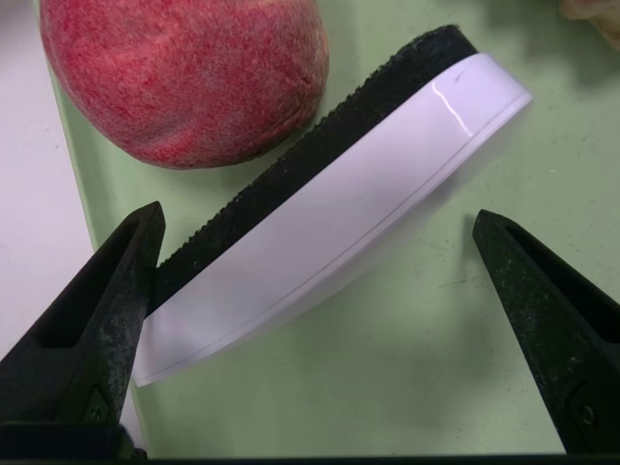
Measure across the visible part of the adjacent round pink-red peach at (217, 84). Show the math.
Real span ≈ 6.4 cm
Edges: (61, 84), (325, 84)
Apparent span = 325 - 61 = 264 px
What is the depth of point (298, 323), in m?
0.168
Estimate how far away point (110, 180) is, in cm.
17.5
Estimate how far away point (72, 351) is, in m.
0.073
